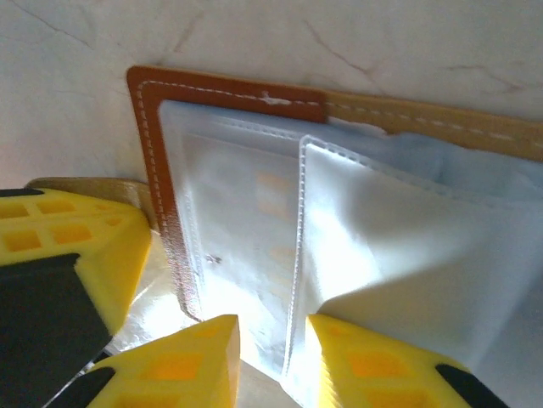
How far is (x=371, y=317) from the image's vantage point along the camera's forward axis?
0.081 m

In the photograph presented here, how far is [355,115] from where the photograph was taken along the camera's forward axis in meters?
0.068

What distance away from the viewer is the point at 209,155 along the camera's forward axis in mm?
90

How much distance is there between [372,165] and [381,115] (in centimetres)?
1.0

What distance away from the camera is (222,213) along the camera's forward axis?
0.321ft

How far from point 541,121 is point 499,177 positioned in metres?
0.011

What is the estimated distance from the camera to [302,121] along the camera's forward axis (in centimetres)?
7.3

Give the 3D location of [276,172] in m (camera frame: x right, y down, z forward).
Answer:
(0.002, -0.008, 0.080)

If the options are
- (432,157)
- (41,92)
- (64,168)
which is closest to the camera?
(432,157)

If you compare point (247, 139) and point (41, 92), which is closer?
point (247, 139)

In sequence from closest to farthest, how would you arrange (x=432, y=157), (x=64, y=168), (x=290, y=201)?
(x=432, y=157) < (x=290, y=201) < (x=64, y=168)

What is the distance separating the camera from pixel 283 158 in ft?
0.252

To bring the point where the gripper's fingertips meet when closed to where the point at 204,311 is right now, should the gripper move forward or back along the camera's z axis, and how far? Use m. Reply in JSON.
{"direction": "forward", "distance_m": 0.038}

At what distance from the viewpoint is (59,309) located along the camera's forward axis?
0.299ft

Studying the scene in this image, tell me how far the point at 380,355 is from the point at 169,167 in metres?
0.076

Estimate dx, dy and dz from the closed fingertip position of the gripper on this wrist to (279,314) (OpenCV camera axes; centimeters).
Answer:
(0.2, -0.1, 1.1)

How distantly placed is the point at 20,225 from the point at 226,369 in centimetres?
7.5

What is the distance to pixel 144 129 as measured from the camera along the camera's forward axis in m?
0.099

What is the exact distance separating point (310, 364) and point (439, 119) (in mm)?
67

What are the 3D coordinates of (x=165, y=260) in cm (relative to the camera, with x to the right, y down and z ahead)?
(-4.3, 2.3, 14.0)

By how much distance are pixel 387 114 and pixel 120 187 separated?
100 mm

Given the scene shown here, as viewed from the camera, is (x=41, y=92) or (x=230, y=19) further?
(x=41, y=92)

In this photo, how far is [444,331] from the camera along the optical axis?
0.239ft

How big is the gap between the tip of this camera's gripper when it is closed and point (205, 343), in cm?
2.6

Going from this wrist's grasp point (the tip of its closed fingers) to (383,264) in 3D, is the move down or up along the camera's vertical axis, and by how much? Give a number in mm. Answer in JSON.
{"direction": "up", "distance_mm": 22}

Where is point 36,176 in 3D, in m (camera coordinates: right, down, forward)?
(-0.115, -0.014, 0.164)
